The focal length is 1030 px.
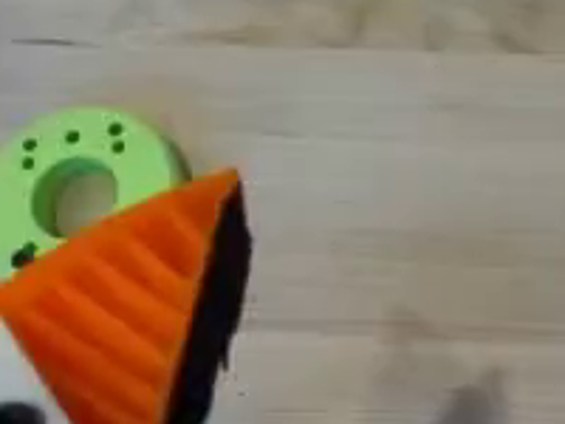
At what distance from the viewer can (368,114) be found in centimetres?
47.7

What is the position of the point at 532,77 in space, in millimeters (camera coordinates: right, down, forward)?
(115, -62, 466)

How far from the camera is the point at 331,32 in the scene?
49.5 cm

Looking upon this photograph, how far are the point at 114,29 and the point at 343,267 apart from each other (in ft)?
0.549

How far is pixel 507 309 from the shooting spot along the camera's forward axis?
434 millimetres

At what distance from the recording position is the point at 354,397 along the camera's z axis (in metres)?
0.437

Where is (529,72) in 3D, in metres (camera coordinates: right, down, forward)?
(0.114, -0.065, 0.467)

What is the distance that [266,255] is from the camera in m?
0.465

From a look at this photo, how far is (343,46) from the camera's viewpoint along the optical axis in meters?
0.492

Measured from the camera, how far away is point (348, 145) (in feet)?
1.555

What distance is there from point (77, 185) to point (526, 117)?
20.5 cm

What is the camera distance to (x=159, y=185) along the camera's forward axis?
46.4 centimetres

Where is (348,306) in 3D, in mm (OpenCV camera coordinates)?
(29, 41, 450)

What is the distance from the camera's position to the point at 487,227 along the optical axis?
0.448 m
